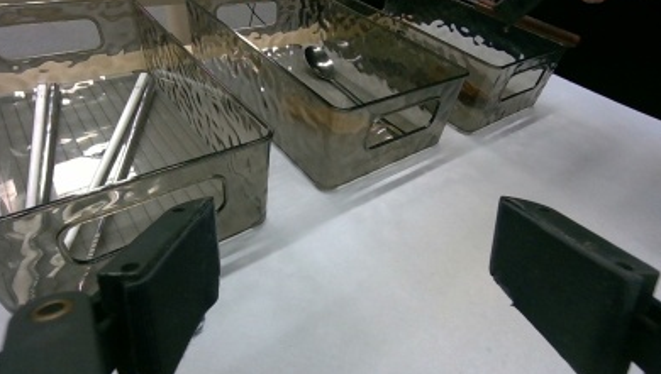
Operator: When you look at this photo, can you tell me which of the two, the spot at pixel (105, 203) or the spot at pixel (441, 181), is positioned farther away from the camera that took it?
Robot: the spot at pixel (441, 181)
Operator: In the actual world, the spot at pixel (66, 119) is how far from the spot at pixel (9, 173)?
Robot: about 7.4 cm
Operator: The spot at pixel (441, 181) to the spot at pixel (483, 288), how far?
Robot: about 10.8 cm
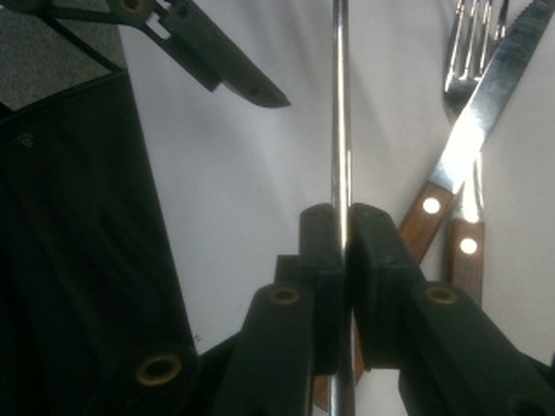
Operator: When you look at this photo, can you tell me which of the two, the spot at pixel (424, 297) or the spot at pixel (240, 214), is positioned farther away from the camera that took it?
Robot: the spot at pixel (240, 214)
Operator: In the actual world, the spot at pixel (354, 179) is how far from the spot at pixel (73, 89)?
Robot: about 30.7 cm
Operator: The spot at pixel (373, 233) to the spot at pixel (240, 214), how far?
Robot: about 9.6 cm
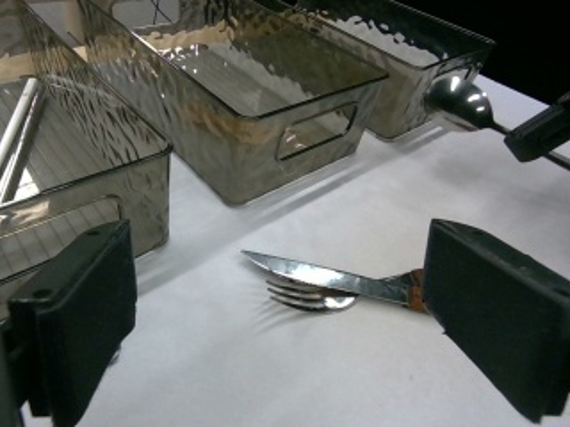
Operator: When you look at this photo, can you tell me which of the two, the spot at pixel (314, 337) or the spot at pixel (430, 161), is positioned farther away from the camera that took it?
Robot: the spot at pixel (430, 161)
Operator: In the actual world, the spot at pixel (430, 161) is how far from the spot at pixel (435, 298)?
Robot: about 31.5 cm
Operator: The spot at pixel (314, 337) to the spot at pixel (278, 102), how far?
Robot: about 26.3 cm
